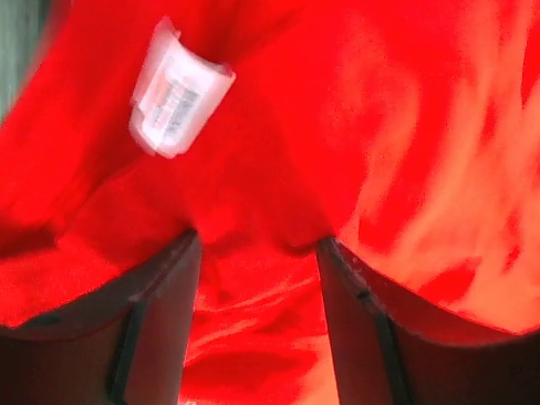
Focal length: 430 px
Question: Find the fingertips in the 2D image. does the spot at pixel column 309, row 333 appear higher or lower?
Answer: Lower.

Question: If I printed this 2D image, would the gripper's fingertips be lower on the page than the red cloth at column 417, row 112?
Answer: Yes.

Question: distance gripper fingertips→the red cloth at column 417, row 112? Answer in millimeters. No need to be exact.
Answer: Approximately 69 mm.

